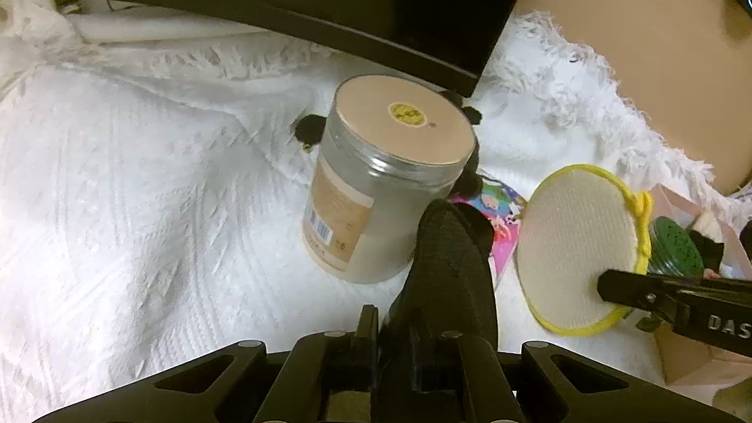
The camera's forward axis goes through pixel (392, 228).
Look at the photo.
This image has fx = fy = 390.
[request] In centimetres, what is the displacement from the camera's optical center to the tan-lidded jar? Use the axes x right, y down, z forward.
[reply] (-0.2, -2.0, 17.4)
